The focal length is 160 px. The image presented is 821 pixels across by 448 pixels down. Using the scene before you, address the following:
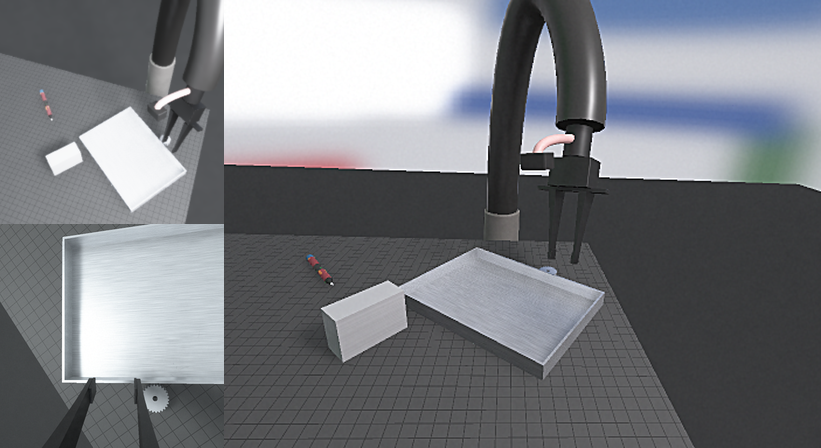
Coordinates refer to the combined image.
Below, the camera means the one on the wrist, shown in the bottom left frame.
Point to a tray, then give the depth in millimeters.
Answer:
(174,303), 185 millimeters

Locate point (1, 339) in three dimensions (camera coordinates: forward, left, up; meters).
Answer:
(1.289, 0.846, -0.025)

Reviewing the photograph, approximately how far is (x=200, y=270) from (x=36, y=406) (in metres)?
1.321

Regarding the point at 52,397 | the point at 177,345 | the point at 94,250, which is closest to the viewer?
the point at 177,345

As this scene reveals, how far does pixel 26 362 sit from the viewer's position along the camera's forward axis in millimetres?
1217

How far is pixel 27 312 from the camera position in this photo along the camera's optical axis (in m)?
0.241

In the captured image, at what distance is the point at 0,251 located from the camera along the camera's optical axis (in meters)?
0.260

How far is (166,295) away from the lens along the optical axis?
188 mm

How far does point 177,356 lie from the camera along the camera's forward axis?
0.180 metres

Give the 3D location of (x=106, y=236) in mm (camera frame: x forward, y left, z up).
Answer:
(200, 7, 126)

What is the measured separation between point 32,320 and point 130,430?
201 mm

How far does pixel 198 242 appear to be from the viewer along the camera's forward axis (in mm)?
183

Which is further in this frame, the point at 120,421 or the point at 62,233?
the point at 62,233

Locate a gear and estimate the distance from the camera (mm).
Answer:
[155,401], 173 mm

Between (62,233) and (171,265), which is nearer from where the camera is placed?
(171,265)

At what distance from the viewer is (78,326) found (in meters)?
0.215

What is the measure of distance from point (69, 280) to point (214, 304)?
0.186 metres

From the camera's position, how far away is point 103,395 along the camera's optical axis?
0.666ft

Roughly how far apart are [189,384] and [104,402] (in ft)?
0.357
